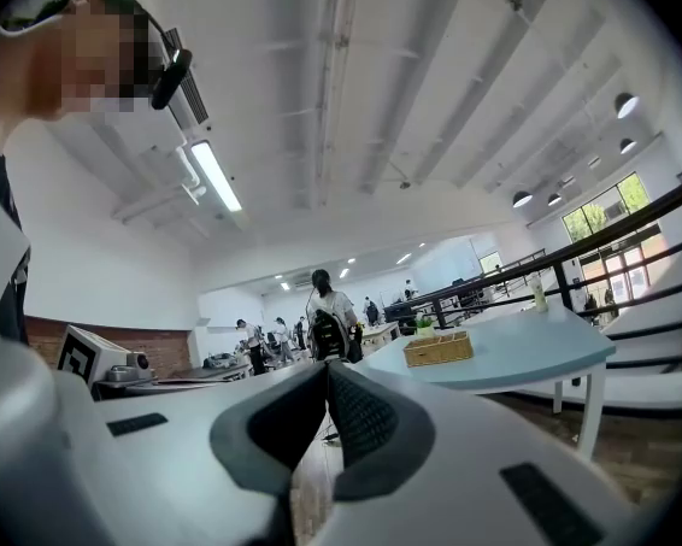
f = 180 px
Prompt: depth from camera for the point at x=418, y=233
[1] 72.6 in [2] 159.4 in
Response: 2

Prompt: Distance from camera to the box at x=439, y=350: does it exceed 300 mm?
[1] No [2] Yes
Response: 2

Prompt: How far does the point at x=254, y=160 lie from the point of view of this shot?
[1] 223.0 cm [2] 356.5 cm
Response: 1

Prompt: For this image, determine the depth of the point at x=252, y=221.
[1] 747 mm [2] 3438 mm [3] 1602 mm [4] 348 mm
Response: 2

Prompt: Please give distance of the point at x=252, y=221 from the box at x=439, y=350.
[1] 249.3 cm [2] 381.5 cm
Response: 2

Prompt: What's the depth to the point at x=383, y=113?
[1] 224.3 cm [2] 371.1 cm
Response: 1

